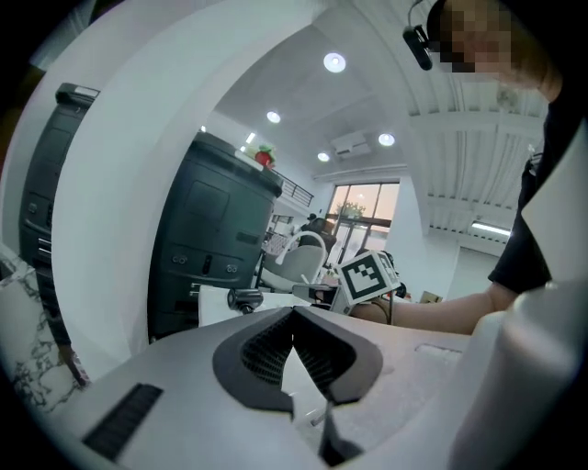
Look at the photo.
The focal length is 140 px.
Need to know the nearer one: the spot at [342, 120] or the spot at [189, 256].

The spot at [189, 256] is closest.

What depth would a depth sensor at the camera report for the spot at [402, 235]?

3.96 m or so.

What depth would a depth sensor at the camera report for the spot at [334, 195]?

Roughly 7.02 m from the viewpoint.

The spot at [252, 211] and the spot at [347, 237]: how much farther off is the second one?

Roughly 5.35 m farther from the camera.

